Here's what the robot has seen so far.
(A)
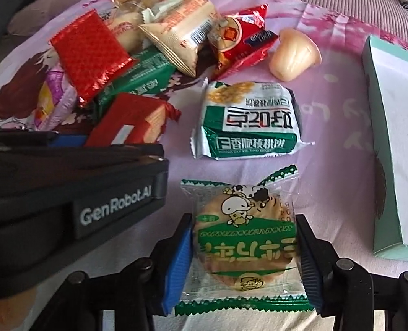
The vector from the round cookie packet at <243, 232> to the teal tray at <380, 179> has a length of 0.103 m.
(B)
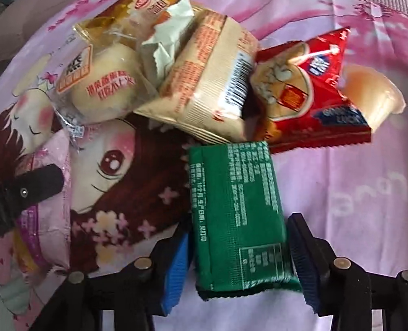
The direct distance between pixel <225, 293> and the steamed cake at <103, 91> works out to 0.124 m.
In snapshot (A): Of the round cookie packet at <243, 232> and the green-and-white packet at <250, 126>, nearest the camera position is the round cookie packet.
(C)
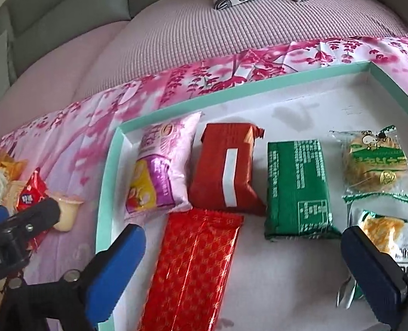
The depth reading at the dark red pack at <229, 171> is 0.170 m.
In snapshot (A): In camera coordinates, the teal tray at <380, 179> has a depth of 0.123 m.
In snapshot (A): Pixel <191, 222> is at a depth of 0.110 m.
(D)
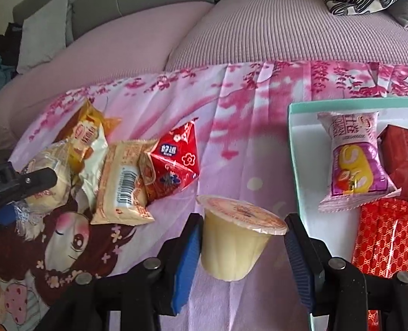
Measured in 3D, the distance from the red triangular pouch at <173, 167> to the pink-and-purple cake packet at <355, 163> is 0.149 m.
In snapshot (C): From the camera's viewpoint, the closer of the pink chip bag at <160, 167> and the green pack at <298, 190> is the green pack.
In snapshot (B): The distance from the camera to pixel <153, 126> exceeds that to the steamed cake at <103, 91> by 0.034 m.
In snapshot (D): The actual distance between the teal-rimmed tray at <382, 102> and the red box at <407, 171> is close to 0.095 m.
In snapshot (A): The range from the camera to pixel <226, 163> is 0.155 m.
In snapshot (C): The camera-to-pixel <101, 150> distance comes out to 0.275 m.
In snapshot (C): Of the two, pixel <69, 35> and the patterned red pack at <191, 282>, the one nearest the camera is the patterned red pack at <191, 282>.
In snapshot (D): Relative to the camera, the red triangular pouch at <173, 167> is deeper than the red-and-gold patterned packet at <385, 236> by 0.068 m.
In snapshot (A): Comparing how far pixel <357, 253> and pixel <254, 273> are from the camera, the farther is pixel <357, 253>.
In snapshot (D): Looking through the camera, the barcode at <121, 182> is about 0.213 m away.
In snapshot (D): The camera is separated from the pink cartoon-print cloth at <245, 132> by 0.252 m.
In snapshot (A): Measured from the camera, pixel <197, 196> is 0.120 m away.
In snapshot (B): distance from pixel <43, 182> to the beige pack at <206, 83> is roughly 0.110 m
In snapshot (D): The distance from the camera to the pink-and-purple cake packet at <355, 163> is 0.151 m.
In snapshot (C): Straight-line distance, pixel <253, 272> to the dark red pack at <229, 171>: 0.075 m.
